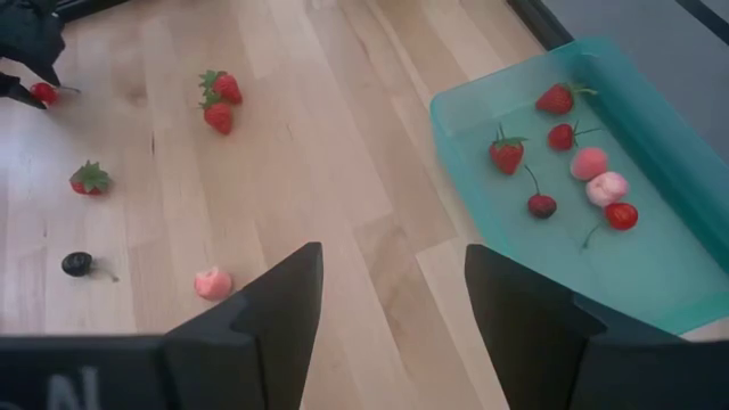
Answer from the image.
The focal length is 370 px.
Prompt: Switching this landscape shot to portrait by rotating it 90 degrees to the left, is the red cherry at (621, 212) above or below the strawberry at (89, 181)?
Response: above

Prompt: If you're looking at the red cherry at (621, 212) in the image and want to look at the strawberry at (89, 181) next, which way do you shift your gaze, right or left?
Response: left

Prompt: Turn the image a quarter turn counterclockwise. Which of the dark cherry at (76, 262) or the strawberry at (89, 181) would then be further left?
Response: the strawberry

